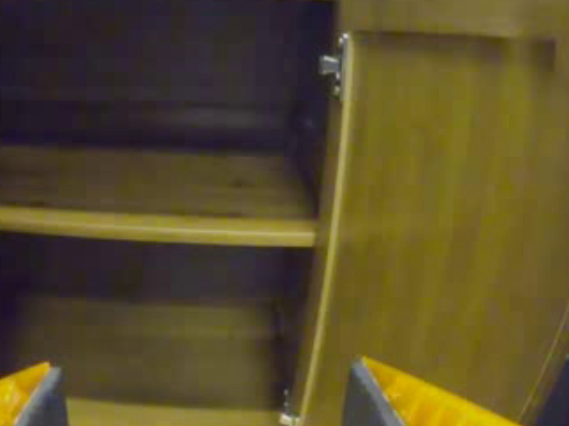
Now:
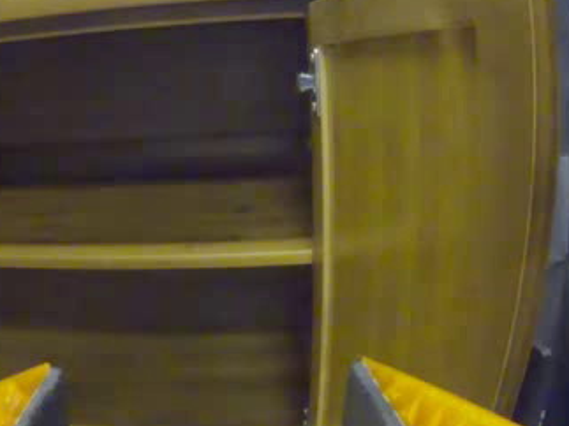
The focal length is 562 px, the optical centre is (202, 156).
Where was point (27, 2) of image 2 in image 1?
out of view
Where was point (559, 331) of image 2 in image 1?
hidden
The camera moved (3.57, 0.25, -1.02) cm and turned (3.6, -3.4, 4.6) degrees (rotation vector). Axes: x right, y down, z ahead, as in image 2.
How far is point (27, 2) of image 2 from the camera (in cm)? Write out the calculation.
In image 1: out of view, so can't triangulate
Depth by eye ≈ 42.9 cm
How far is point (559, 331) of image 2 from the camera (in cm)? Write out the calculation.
In image 1: hidden, so can't triangulate
Depth by eye ≈ 101.3 cm
